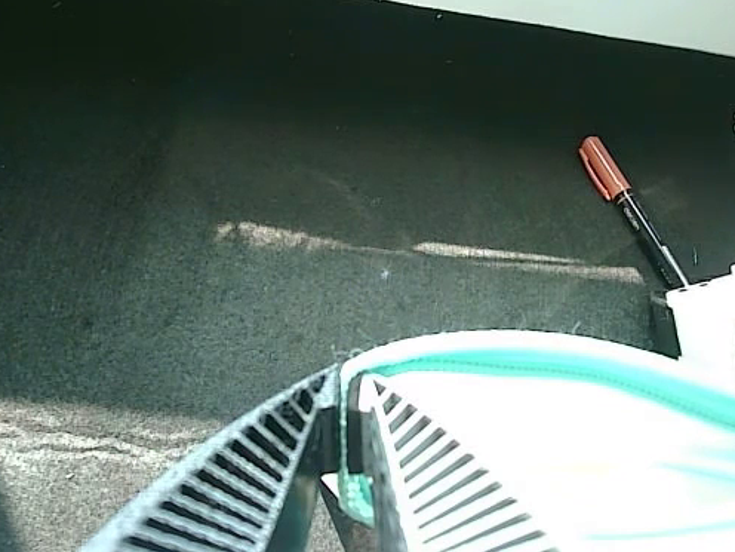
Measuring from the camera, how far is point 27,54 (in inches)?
18.26

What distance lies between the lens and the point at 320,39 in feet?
1.561

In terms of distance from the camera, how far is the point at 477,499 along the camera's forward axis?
98mm

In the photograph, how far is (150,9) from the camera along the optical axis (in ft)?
1.575

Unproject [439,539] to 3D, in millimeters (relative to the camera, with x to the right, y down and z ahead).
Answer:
(10, 36, 91)

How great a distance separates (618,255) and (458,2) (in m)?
0.220

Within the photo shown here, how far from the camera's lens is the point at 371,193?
1.423 feet

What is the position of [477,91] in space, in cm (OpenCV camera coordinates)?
(7.7, -12.9, 46.7)

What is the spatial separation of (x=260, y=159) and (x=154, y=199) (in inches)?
2.74

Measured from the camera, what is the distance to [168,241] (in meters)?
0.416

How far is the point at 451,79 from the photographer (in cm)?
46.9

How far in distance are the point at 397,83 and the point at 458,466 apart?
1.293 ft

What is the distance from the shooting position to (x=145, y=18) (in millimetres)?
478

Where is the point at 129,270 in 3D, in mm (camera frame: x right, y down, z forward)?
(-140, -3, 406)

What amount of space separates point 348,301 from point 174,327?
0.333ft

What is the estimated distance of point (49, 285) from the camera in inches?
15.85

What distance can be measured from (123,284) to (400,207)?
173 mm

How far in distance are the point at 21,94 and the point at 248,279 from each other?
197 mm
